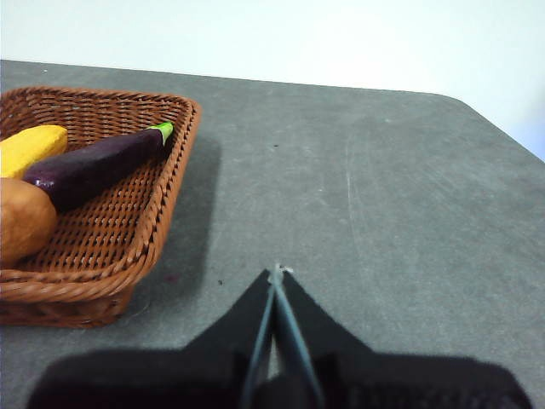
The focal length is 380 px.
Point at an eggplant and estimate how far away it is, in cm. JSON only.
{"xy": [72, 176], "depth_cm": 29.4}
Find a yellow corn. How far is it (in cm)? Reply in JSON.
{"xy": [35, 144], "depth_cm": 33.0}
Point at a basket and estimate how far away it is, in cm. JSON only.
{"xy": [106, 243], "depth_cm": 29.8}
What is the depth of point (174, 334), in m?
0.244
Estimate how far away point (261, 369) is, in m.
0.094
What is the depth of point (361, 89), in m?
0.737
